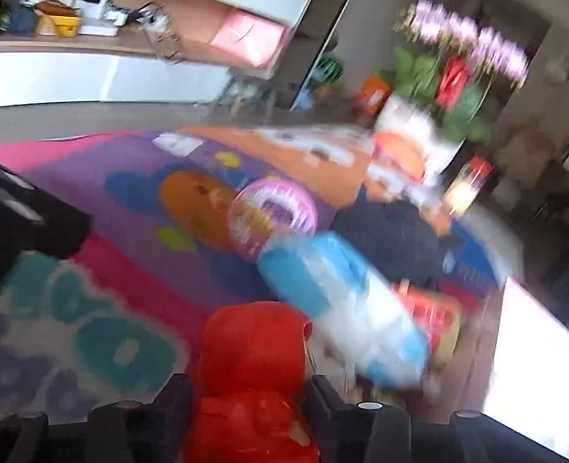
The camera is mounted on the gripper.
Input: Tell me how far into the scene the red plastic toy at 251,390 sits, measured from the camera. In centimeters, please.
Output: approximately 12.7 centimeters
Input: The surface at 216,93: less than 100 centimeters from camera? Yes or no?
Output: no
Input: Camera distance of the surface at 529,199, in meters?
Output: approximately 3.597 meters
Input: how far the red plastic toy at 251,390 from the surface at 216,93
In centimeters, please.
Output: approximately 226.1 centimeters
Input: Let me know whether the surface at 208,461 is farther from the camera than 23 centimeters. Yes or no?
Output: no
